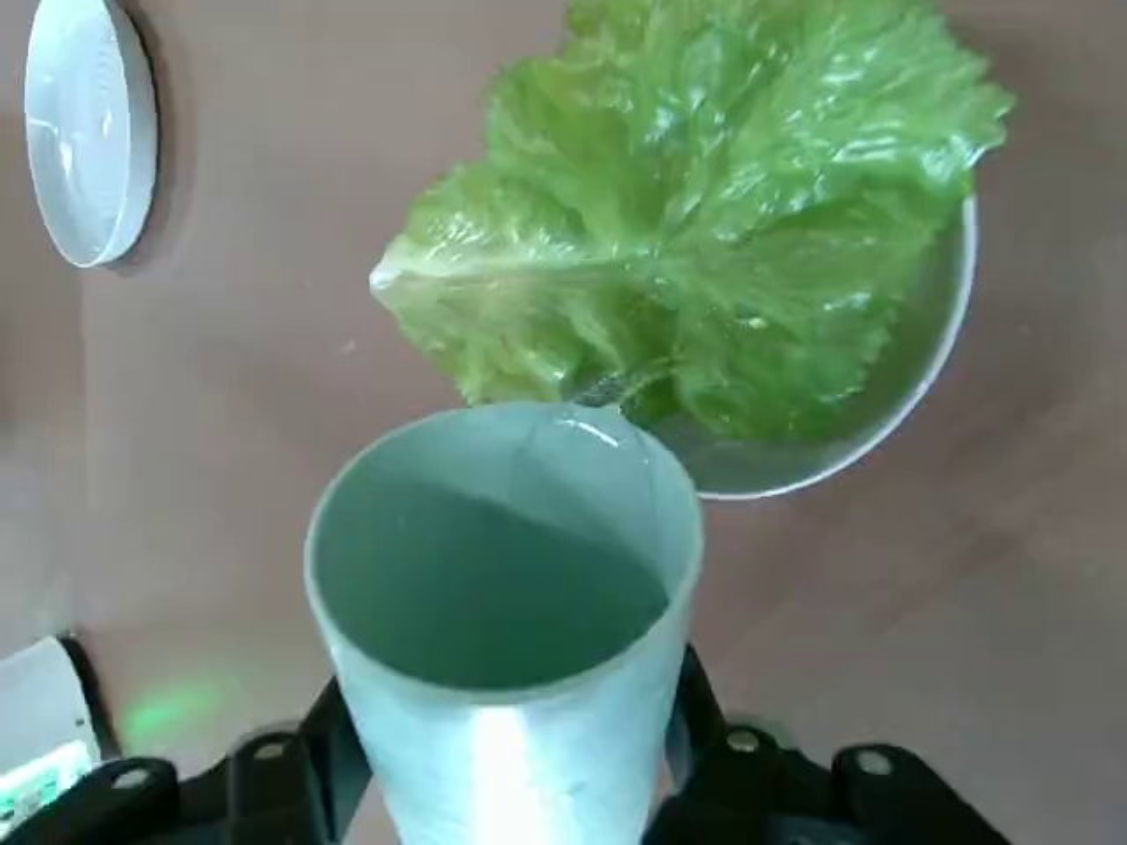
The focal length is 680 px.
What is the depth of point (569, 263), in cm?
18.4
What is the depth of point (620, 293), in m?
0.182
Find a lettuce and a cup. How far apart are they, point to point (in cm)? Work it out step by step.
Lettuce: at (707, 203), depth ≈ 16.4 cm
Cup: at (502, 553), depth ≈ 15.8 cm
Difference across the image ≈ 9.7 cm
Depth difference = 16.4 - 15.8 = 0.6 cm
Total distance = sqrt(difference across the image^2 + depth difference^2) = sqrt(9.7^2 + 0.6^2) = 9.7 cm
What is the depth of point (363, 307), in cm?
32.5
